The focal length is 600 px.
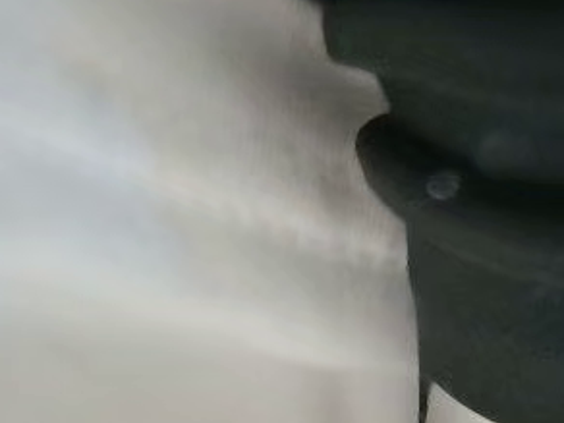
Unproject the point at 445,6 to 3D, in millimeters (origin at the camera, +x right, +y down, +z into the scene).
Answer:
(15, -18, 61)

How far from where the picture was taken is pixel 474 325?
7.6cm

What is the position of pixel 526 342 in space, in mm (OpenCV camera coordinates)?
(29, 16, 74)

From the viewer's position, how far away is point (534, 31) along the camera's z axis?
0.185 feet

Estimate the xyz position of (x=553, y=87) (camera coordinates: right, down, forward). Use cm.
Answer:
(2.3, -1.0, 5.7)

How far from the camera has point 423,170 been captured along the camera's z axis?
0.071m

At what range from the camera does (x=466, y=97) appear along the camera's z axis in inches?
2.48

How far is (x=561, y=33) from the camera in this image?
55mm

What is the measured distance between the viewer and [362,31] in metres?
0.069

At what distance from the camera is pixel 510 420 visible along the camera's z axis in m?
0.081

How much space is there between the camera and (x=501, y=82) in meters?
0.059

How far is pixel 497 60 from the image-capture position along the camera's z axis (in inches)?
2.32
